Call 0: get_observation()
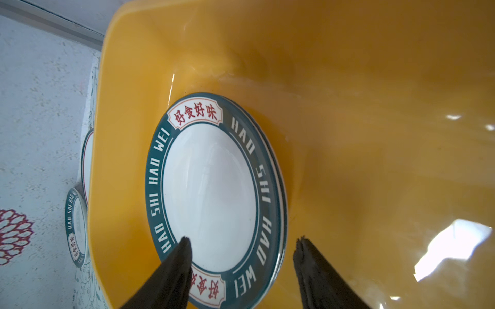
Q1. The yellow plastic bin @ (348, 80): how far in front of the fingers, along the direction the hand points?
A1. 47mm

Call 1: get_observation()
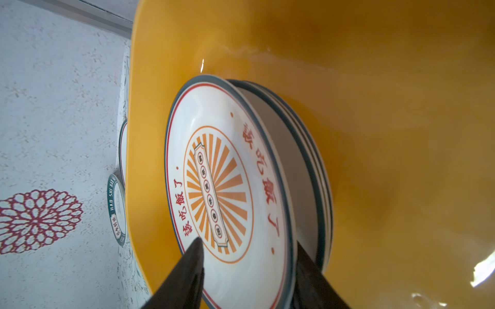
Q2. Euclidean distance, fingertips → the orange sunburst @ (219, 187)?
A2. 48mm

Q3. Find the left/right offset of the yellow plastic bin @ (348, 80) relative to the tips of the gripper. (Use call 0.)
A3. right 62mm

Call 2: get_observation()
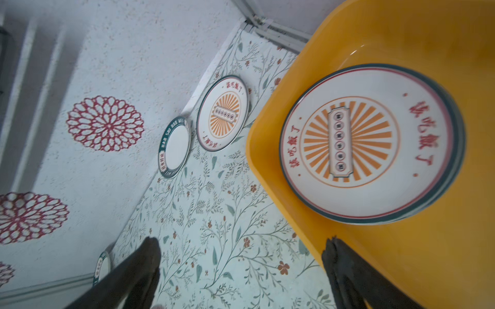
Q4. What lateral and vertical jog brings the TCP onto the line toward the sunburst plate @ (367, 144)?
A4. right 147mm, up 0mm

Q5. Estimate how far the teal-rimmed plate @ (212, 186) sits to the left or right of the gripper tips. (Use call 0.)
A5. left 30mm

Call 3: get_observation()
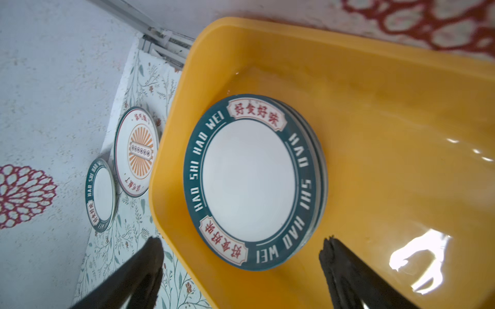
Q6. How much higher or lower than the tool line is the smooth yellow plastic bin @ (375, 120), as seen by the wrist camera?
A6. up 38mm

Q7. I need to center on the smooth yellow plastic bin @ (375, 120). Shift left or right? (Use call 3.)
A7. right

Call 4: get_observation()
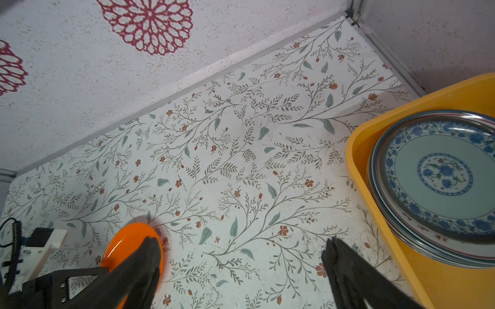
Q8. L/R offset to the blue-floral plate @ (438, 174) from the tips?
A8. right 258mm

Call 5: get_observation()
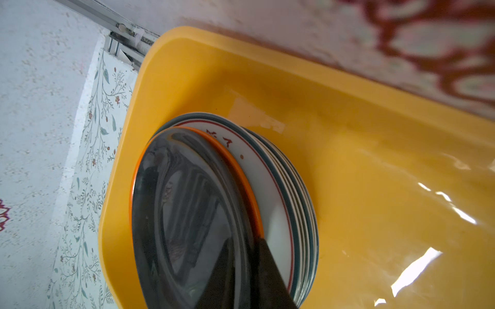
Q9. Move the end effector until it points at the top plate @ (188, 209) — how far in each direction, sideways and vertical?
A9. left 39mm, up 1mm

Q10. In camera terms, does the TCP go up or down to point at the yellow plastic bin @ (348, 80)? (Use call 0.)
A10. up

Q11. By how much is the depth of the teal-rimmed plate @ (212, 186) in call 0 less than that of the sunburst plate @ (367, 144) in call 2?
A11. 43mm

